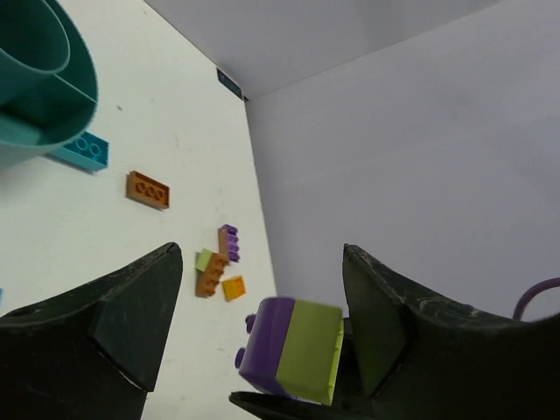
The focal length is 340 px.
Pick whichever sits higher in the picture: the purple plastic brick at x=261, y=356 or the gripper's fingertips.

The gripper's fingertips are higher in the picture.

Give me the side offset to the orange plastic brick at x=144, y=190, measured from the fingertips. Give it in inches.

Approximately 6.3 inches to the left.

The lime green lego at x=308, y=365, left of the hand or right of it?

Looks like right.

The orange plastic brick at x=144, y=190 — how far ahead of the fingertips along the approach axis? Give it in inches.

8.5 inches ahead.

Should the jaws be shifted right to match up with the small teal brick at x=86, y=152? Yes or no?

No

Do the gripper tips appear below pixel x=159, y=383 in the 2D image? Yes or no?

No.

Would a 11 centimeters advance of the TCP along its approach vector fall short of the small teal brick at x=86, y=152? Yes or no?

Yes

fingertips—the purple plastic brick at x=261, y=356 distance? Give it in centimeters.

Estimated at 4.2 centimeters.

